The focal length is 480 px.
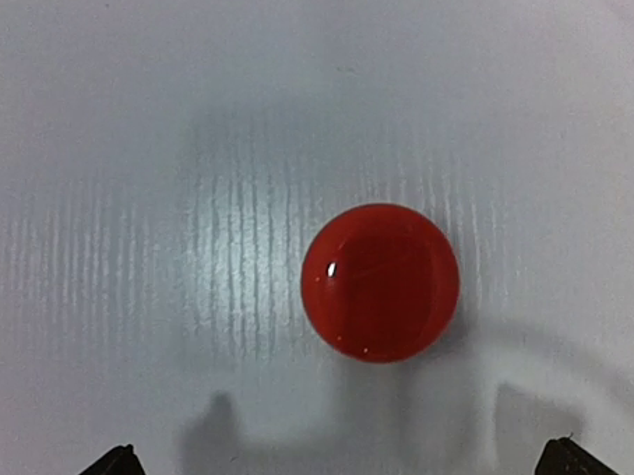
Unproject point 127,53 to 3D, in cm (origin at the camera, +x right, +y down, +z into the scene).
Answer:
(-7.5, -7.2, 16.9)

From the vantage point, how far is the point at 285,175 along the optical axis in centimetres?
16.5

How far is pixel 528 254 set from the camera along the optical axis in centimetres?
16.3

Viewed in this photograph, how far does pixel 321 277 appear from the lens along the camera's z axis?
146 millimetres

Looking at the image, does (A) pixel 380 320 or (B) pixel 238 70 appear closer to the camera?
(A) pixel 380 320

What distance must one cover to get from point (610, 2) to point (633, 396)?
17.5cm

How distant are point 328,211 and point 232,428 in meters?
0.084

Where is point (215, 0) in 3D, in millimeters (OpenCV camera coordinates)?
(-41, -94, 171)

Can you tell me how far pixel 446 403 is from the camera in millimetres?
158

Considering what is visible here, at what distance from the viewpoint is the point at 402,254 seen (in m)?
0.144

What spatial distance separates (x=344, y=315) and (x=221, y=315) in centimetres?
4.5

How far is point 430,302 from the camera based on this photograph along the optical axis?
144mm

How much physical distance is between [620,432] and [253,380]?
14.9cm

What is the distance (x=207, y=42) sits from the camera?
170 mm

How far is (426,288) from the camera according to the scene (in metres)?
0.144

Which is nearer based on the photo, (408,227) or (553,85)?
(408,227)

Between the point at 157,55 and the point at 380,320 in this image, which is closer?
the point at 380,320

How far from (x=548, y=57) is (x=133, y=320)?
190 mm

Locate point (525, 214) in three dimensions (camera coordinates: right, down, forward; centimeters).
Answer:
(7.7, -0.8, 16.4)

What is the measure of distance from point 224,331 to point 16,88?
0.445 feet

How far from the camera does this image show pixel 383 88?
168 mm
